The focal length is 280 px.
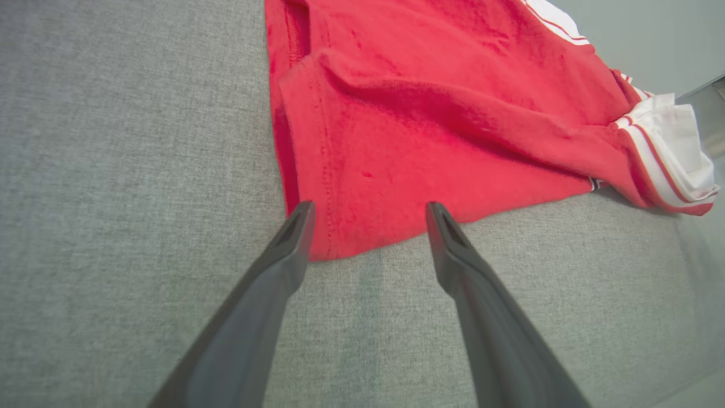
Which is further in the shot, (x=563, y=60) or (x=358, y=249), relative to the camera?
(x=563, y=60)

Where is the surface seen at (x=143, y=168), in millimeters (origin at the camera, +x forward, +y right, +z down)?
(110, -89, -11)

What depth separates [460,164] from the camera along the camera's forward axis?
16.6cm

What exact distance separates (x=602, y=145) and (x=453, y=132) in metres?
0.13

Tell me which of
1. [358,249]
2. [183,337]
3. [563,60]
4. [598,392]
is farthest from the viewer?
[563,60]

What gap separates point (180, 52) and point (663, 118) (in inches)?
13.53

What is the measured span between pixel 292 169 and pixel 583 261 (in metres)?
0.20

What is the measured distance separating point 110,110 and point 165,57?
36mm

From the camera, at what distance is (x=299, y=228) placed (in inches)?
3.55

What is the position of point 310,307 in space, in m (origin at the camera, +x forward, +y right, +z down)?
(0.118, -0.022, 0.048)

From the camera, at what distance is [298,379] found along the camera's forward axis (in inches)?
4.33

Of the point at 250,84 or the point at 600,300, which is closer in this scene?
the point at 250,84

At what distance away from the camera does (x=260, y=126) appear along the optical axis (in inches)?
5.27

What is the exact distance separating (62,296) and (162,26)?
0.13m

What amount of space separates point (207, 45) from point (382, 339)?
16.8cm

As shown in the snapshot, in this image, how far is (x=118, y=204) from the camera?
0.10m

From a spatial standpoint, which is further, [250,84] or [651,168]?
[651,168]

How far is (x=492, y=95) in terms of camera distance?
0.620 ft

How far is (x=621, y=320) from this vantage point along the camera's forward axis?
18.8 centimetres

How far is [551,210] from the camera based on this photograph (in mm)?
192

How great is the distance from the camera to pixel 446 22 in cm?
20.3

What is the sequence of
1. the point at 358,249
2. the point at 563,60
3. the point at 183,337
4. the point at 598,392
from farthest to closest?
the point at 563,60
the point at 598,392
the point at 358,249
the point at 183,337

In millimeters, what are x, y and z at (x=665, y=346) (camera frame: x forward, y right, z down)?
(205, 243, 120)
